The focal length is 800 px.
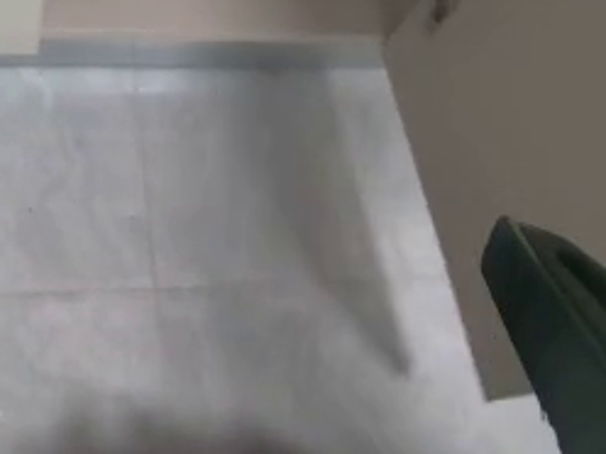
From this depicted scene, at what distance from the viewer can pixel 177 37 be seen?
793 mm

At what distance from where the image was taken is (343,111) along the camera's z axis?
3.335ft

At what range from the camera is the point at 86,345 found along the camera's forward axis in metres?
0.783

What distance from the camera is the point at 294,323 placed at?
2.888 feet

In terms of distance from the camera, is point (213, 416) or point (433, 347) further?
point (433, 347)

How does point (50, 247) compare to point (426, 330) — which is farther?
point (426, 330)

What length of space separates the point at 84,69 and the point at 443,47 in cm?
38.9

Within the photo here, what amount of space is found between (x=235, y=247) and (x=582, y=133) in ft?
1.221

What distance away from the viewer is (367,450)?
0.864 metres

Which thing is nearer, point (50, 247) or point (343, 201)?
point (50, 247)

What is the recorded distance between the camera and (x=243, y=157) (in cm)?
93.4

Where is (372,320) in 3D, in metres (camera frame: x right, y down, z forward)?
(0.073, 0.107, 0.920)

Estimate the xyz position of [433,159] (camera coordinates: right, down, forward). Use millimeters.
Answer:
(120, -64, 815)

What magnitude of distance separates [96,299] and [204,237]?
5.59 inches

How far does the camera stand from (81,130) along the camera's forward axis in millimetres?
865

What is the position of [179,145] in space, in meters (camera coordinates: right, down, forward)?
(-0.145, -0.094, 0.907)

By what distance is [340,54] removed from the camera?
91.9 centimetres

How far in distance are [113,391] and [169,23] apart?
1.232ft

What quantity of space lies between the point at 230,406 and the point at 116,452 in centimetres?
13.1

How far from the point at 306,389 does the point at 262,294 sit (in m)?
0.114

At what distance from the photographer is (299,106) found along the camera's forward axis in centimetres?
99.1
